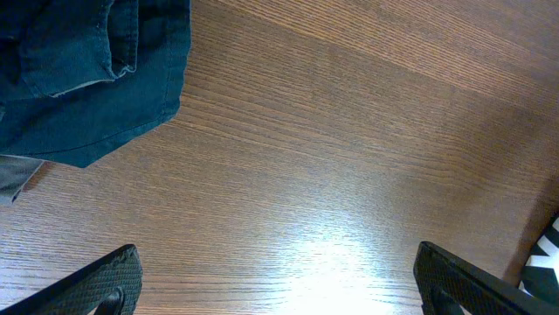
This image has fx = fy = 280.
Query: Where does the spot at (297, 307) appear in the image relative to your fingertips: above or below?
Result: The spot at (297, 307) appears below the fingertips in the image.
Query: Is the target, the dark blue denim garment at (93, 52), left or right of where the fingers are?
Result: Easy: left.
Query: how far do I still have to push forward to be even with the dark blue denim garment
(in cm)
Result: Roughly 5.3 centimetres ahead of the tips.
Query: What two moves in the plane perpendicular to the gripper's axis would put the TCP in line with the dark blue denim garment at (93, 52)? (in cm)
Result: Shift 7.7 centimetres to the left and 6.0 centimetres up.
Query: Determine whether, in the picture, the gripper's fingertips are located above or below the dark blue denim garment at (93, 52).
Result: The gripper's fingertips appear below the dark blue denim garment at (93, 52) in the picture.
